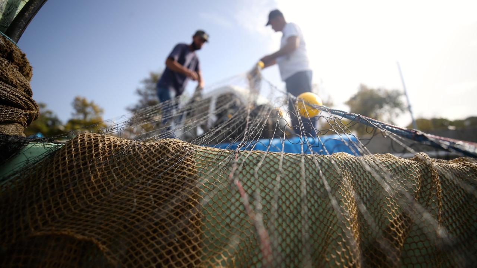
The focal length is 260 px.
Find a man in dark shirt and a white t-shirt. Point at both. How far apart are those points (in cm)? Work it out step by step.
Man in dark shirt: pixel (180, 75), depth ~ 370.7 cm
White t-shirt: pixel (294, 57), depth ~ 311.2 cm
Difference across the image ~ 151.9 cm
Depth difference = 370.7 - 311.2 = 59.5 cm
Distance = sqrt(difference across the image**2 + depth difference**2) = sqrt(151.9**2 + 59.5**2) = 163.1 cm
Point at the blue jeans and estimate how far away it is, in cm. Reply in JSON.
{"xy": [296, 90], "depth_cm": 302.8}
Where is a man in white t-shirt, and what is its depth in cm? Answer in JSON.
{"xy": [292, 67], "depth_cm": 308.7}
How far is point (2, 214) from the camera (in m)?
1.23
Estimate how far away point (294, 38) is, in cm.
306.2
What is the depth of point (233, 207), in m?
1.35
